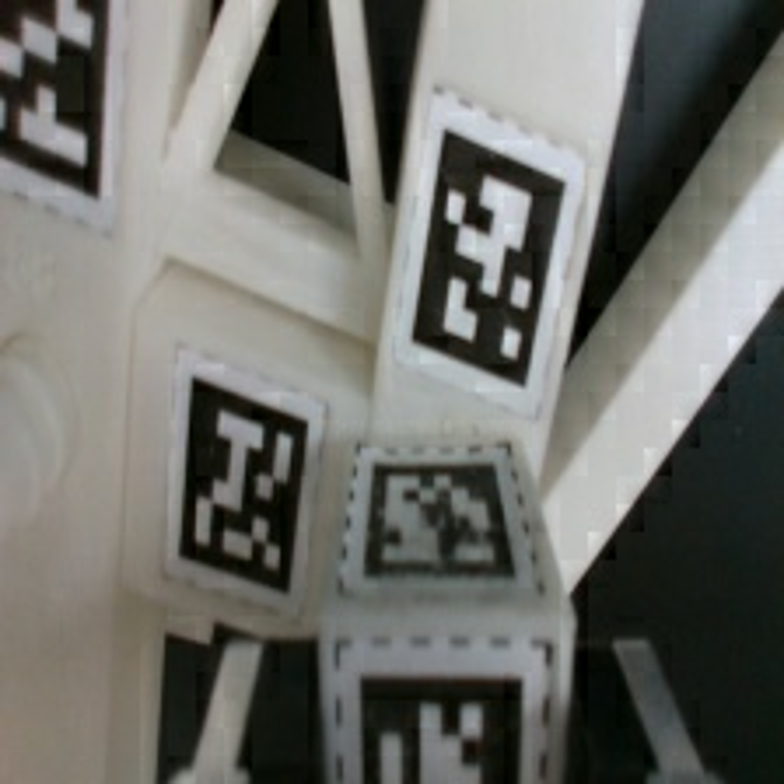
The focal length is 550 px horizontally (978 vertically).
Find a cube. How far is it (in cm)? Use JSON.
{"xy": [446, 621], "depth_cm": 6.6}
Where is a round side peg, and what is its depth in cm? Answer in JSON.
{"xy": [36, 397], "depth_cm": 9.3}
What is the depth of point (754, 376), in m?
0.199
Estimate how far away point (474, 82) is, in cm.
8.5
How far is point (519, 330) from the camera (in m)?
0.094
